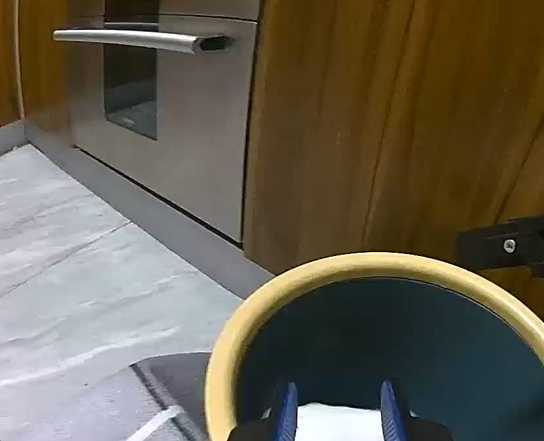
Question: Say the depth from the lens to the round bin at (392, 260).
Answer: 320 mm

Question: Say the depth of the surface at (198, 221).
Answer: 651 mm

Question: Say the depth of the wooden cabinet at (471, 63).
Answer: 288 mm

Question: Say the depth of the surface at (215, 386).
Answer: 216 mm

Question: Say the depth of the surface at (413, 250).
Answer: 391 mm

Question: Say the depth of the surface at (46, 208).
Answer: 873 mm

